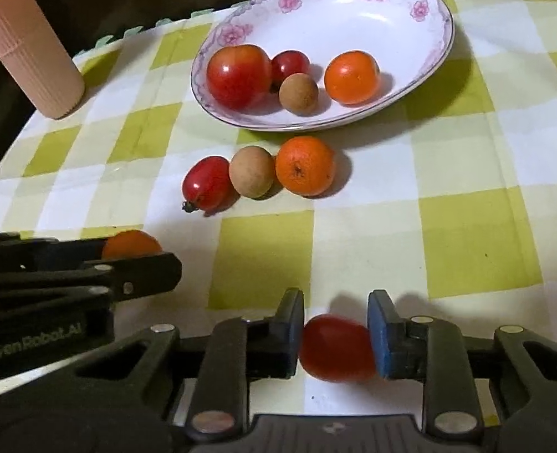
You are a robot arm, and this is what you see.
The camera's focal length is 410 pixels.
**Question:** Which lies at the greater depth: the small red tomato seen at (338, 349) or the flowered white dish seen at (358, 8)?
A. the flowered white dish
B. the small red tomato
**Answer:** A.

**Question:** If I'm looking through this camera, how far away is the checked tabletop seen at (496, 179)?
A. 87 cm
B. 41 cm
C. 20 cm
**Answer:** C.

**Question:** Tell me how far it is between the floral dish seen at (386, 2) and the checked tabletop seen at (496, 179).
A. 29 cm
B. 18 cm
**Answer:** B.

**Question:** Is the point at (190, 303) less than 40 cm from the camera?
A. Yes
B. No
**Answer:** A.

**Question:** Going by depth from the camera, is the point at (179, 298) the nearer one relative to the floral dish seen at (386, 2)?
A. Yes
B. No
**Answer:** A.

**Question:** Looking at this photo, what's the depth of the point at (547, 385)?
A. 6 cm
B. 3 cm
**Answer:** A.

**Question:** Straight-line distance, the small red tomato seen at (338, 349) to the flowered white dish seen at (358, 8)?
A. 19 cm
B. 27 cm
C. 13 cm
**Answer:** B.

